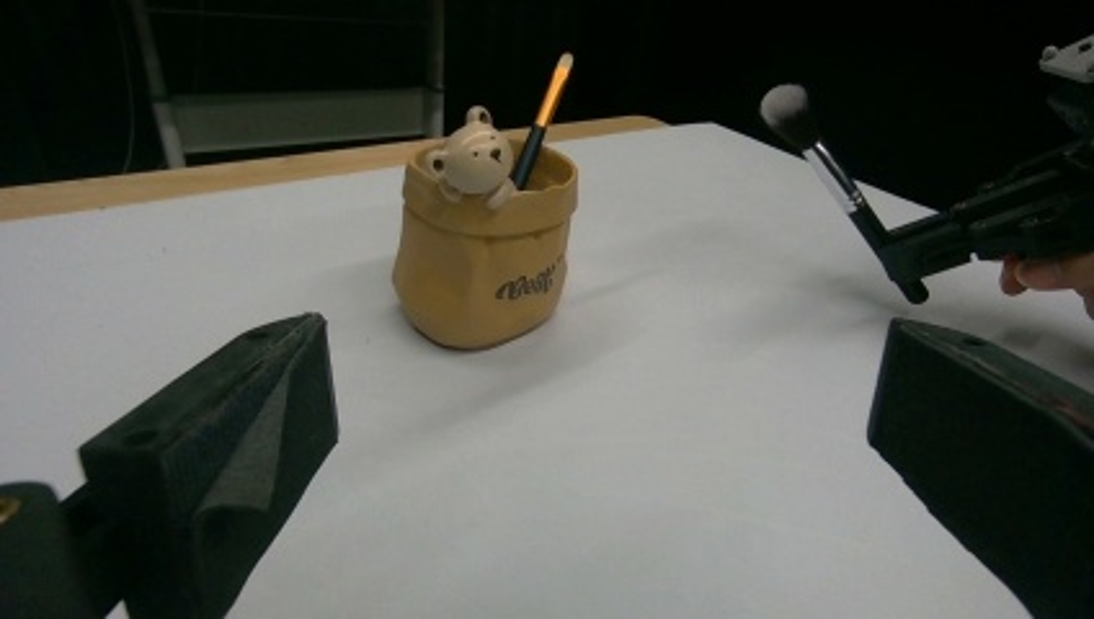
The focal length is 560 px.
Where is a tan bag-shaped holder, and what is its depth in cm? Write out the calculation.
Position in the image: (478, 254)
Endpoints: (402, 189), (574, 209)
Apparent size = √((574 − 402)² + (209 − 189)²) = 173 px
Real size ≈ 7.6 cm
Depth = focal length × real size ÷ apparent size = 560 × 7.6 ÷ 173 = 24.6 cm
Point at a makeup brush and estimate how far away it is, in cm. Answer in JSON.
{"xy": [826, 166], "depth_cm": 31.2}
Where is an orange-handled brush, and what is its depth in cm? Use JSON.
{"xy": [543, 114], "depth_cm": 27.4}
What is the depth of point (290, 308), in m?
0.27
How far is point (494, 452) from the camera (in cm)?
21.5
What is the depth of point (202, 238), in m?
0.31
